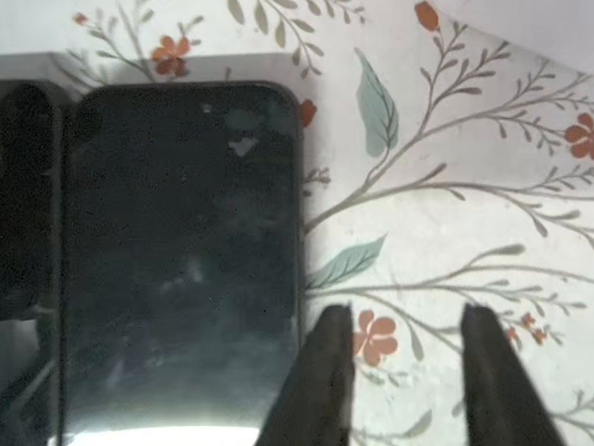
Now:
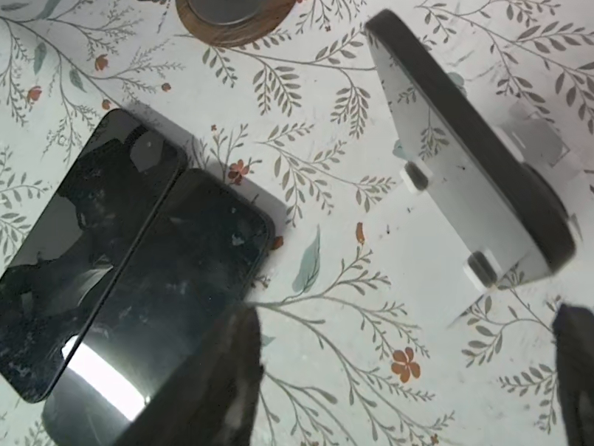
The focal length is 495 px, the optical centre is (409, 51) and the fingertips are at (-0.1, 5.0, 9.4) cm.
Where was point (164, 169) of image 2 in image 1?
[31, 129]
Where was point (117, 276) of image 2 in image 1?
[61, 334]
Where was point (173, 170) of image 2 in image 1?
[50, 121]
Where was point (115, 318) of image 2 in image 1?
[104, 393]
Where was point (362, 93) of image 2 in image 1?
out of view
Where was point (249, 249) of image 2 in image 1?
[271, 144]
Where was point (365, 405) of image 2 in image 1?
[564, 222]
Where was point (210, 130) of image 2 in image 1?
[77, 25]
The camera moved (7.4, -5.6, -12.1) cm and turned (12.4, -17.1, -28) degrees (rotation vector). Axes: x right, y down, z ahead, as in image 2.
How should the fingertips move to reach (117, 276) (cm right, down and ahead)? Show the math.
Same point in image 1: (61, 334)
Lens distortion: small, but non-square pixels can throw off triangulation
Estimated depth ≈ 28.3 cm
Right of the camera ≈ -16.7 cm
Down from the camera ≈ 12.1 cm
Offset = (right, down, depth) - fingertips = (-16.7, 12.1, 28.3) - (-0.1, 5.0, 9.4) = (-16.6, 7.1, 18.9) cm
Would the fingertips close on that exact spot? no
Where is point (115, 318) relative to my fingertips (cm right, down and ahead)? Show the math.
Same point in image 1: (104, 393)
Lens distortion: small, but non-square pixels can throw off triangulation
Estimated depth ≈ 27.5 cm
Right of the camera ≈ -16.3 cm
Down from the camera ≈ 13.9 cm
Offset = (right, down, depth) - fingertips = (-16.3, 13.9, 27.5) - (-0.1, 5.0, 9.4) = (-16.2, 8.9, 18.1) cm
Would the fingertips close on that exact spot? no
